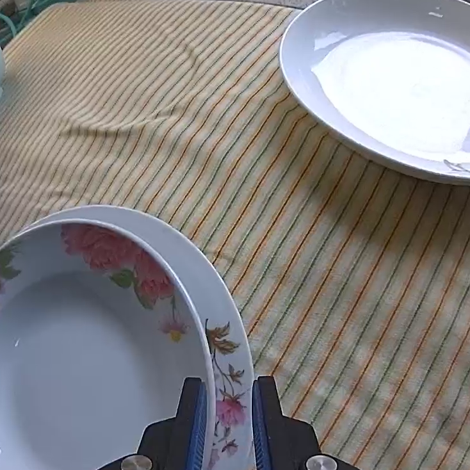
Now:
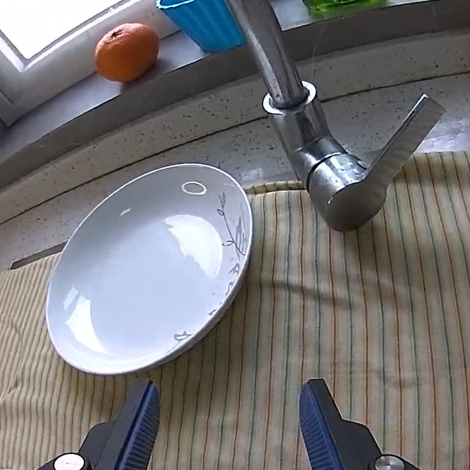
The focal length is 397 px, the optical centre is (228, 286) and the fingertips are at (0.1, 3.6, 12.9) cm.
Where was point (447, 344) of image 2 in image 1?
out of view
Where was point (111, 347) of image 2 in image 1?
[360, 123]
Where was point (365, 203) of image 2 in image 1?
out of view
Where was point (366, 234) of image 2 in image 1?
out of view
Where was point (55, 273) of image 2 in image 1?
[300, 15]
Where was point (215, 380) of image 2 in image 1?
out of view
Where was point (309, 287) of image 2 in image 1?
out of view
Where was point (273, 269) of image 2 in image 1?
out of view
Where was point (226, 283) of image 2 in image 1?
out of view
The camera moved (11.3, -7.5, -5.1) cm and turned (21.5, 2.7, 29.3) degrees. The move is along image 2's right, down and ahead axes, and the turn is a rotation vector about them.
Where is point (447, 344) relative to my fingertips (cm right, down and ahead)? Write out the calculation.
Match in image 1: out of view, so can't triangulate
Estimated depth: about 19.0 cm
Right of the camera: about 11.9 cm
Down from the camera: about 3.1 cm
From the fingertips = (right, down, depth) - fingertips = (11.9, 3.1, 19.0) - (0.1, 3.6, 12.9) = (11.8, -0.5, 6.1) cm
Between the fingers? no
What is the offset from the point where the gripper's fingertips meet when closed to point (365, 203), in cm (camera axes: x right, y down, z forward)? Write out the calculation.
Match in image 1: out of view, so can't triangulate
Estimated depth: about 22.7 cm
Right of the camera: about 8.3 cm
Down from the camera: about -5.0 cm
From the fingertips = (right, down, depth) - fingertips = (8.3, -5.0, 22.7) - (0.1, 3.6, 12.9) = (8.2, -8.6, 9.8) cm
Between the fingers? no
